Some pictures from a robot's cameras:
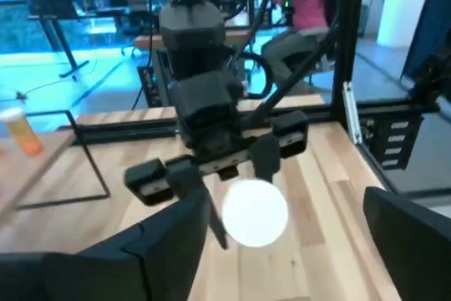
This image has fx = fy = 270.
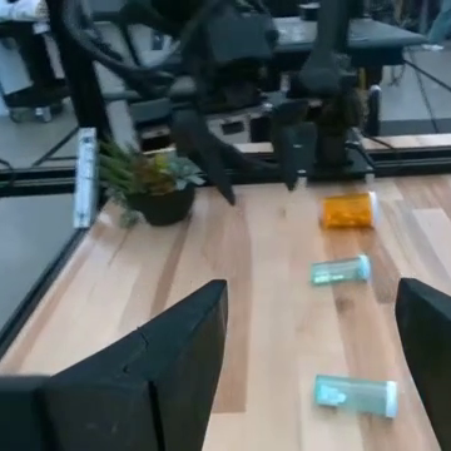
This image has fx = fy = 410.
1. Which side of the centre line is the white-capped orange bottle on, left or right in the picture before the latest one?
left
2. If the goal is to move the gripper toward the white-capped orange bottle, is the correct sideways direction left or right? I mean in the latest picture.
right
